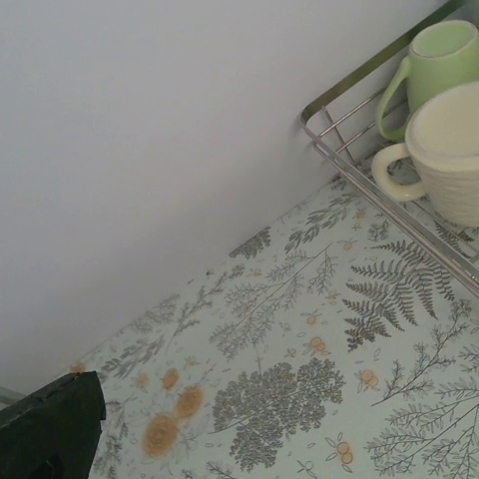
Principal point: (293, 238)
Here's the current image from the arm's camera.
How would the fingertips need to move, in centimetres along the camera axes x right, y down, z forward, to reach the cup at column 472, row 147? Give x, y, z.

(13.2, -10.2, 22.6)

